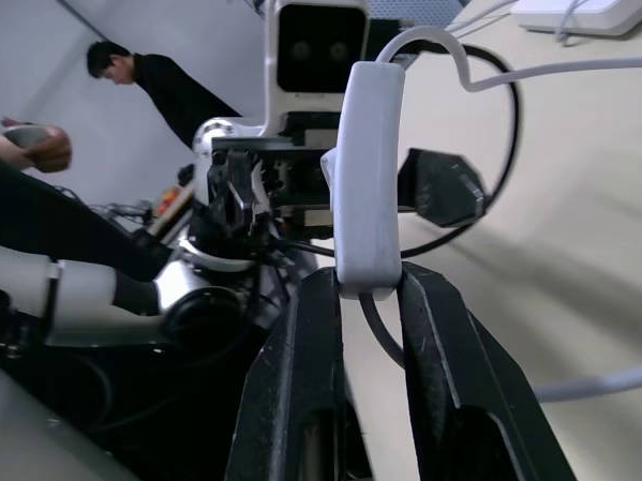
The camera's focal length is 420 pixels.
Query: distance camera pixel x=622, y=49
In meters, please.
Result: It's roughly 0.327 meters from the lens.
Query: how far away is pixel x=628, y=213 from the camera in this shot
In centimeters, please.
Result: About 23.3 centimeters from the camera.
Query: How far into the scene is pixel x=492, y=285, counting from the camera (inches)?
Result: Roughly 10.8 inches from the viewpoint.
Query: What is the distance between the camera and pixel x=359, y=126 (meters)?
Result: Roughly 0.094 meters.
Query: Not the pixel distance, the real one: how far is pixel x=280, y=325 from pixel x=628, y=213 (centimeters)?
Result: Just about 24.2 centimeters.
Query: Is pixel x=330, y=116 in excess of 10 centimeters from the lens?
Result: Yes
